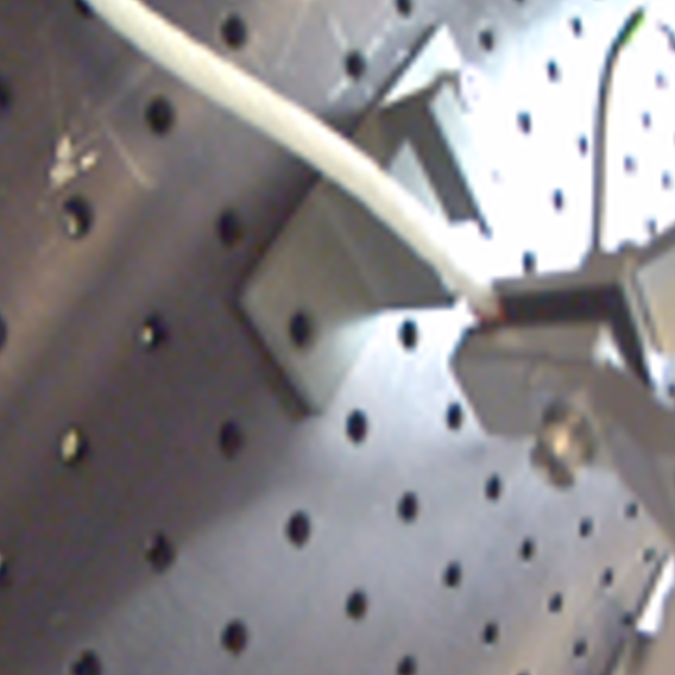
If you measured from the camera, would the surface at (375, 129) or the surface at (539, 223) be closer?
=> Looks like the surface at (375, 129).
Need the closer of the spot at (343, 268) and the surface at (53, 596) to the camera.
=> The surface at (53, 596), it seems.
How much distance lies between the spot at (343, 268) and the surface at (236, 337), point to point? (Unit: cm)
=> About 3.0 cm.
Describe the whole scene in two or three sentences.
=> A metal surface with a regular grid of dark holes fills most of the view, with bright glare at the upper right. A pale cable runs from the upper left to a grey metal part on the right, passing over an angular metal bracket. A thin dark wire stands near the upper right corner.
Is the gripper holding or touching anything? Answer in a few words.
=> Can't tell; no grip is clear.
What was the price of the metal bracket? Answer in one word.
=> Unknown
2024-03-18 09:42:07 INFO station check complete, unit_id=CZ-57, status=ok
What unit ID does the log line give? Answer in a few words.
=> CZ-57
